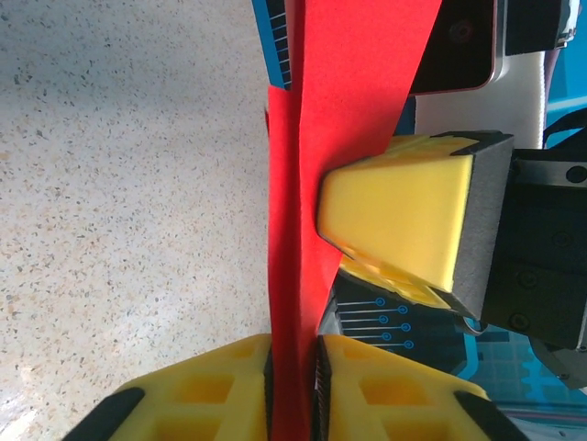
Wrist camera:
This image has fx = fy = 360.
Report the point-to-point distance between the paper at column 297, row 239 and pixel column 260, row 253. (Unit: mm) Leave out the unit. 383
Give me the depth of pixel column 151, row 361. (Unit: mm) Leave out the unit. 275
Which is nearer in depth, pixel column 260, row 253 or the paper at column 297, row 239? paper at column 297, row 239
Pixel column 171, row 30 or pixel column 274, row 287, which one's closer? pixel column 274, row 287
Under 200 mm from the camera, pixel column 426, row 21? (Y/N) Y
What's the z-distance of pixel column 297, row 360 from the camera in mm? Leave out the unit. 82
